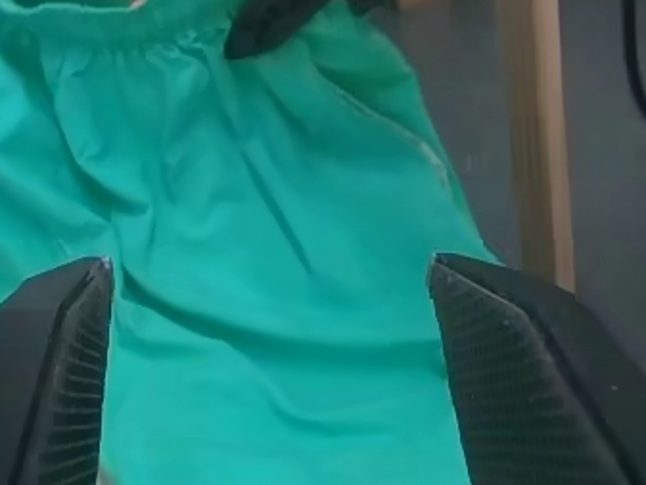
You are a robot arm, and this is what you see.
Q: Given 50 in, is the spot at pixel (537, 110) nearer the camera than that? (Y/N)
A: Y.
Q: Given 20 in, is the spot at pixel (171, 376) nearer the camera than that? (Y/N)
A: Y.
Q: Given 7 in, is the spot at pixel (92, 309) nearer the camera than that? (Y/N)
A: Y.
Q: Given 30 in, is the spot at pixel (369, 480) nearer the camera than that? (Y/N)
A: Y.
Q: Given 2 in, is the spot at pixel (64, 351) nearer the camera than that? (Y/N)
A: N.
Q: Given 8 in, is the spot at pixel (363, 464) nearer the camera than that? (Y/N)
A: N.
